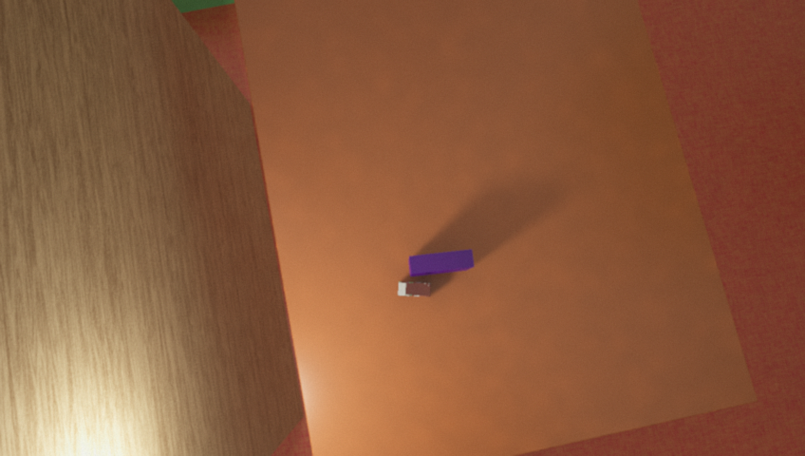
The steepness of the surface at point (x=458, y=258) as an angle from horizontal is 0°.
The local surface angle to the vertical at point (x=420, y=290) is 90°.
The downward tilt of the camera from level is 82°.
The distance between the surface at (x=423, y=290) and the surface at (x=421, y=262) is 79 mm.
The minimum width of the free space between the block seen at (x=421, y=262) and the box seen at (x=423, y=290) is 12 mm.
